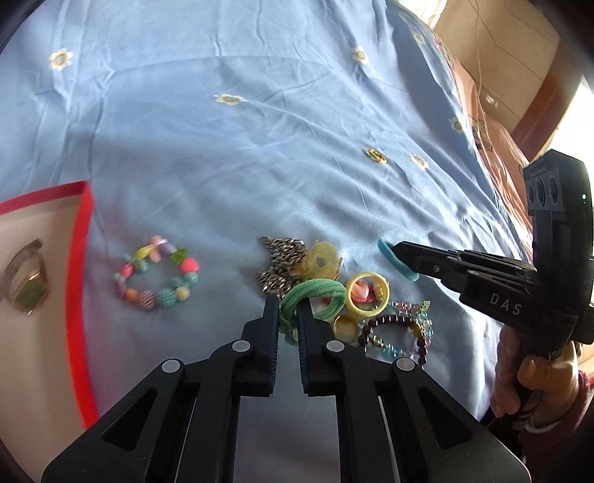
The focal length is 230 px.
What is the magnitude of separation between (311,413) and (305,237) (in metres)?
0.14

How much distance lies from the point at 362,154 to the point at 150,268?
0.28m

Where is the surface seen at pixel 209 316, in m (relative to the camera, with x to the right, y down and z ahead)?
(-0.050, 0.047, 0.139)

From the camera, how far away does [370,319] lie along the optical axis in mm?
159

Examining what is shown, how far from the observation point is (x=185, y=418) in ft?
0.18

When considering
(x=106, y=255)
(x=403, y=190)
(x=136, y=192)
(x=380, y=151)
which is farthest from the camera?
(x=380, y=151)

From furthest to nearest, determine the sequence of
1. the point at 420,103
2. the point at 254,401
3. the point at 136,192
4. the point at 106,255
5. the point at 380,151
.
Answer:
the point at 420,103, the point at 380,151, the point at 136,192, the point at 106,255, the point at 254,401

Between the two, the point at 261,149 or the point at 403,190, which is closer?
the point at 261,149

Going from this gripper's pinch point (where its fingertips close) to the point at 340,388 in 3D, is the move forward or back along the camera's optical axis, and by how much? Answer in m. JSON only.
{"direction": "back", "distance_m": 0.065}

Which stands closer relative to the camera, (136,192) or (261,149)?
(136,192)

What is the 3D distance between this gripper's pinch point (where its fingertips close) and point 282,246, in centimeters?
6.2

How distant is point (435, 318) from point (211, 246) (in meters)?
0.20

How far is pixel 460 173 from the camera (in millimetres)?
420

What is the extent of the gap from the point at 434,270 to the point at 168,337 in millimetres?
181

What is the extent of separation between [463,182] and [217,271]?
56.6cm

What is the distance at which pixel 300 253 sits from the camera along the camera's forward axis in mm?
183

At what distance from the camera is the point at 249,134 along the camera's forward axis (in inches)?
9.45

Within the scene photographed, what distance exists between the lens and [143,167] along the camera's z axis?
0.19m

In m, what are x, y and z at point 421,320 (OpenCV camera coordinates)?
(0.118, 0.066, 0.168)

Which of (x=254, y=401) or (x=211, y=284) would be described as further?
(x=211, y=284)

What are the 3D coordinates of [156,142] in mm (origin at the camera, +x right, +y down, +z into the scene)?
(-141, -112, 203)

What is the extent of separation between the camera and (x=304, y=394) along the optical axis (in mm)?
119

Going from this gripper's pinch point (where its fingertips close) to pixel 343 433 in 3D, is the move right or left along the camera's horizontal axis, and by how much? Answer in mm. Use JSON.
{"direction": "right", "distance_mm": 17}

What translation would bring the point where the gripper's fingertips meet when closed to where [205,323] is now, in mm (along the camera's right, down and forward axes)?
(-51, 16, 4)

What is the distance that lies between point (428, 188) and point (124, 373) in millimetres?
406

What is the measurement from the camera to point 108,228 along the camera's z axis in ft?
0.51

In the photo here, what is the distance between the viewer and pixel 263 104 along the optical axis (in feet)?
0.94
